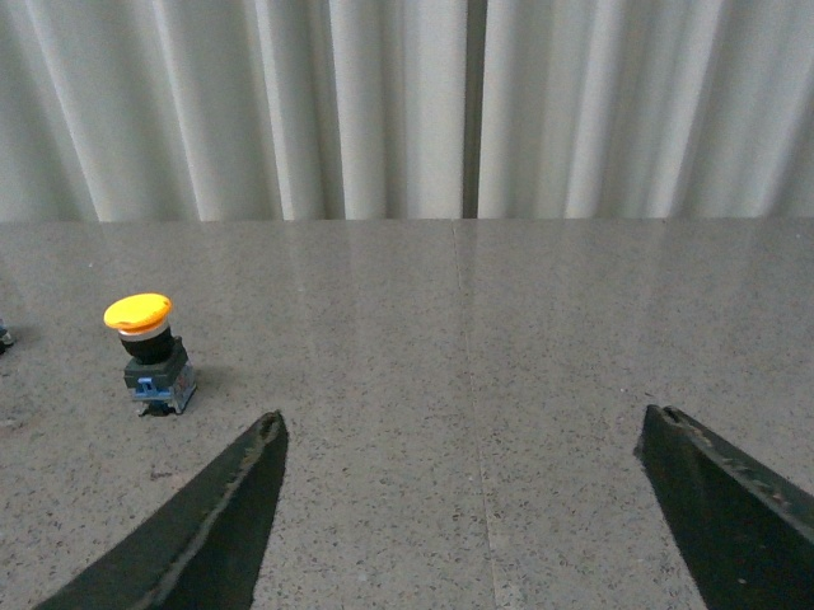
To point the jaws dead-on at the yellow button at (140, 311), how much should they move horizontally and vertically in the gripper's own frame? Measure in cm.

left: 17.2cm and down: 8.5cm

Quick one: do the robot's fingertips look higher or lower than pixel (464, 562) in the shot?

higher

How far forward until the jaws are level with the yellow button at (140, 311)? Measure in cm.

approx. 19.1cm

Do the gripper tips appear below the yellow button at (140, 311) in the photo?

yes

